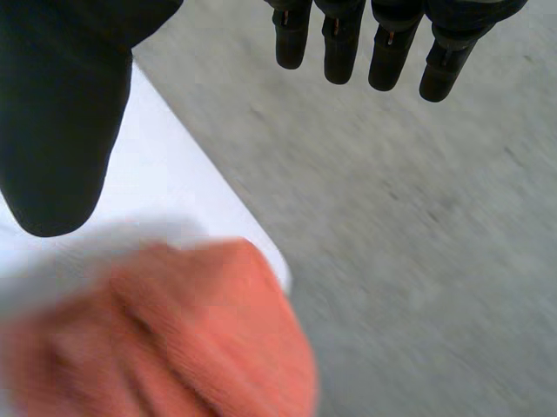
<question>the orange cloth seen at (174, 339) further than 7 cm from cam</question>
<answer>Yep.</answer>
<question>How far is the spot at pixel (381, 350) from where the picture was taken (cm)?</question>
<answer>62.1 cm.</answer>
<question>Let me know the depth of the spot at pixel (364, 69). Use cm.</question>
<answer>50.4 cm.</answer>
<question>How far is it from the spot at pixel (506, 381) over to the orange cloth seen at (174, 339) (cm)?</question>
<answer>68.1 cm.</answer>
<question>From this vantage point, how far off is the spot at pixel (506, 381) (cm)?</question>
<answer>60.4 cm.</answer>
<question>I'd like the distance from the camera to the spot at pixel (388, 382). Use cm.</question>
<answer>63.7 cm.</answer>
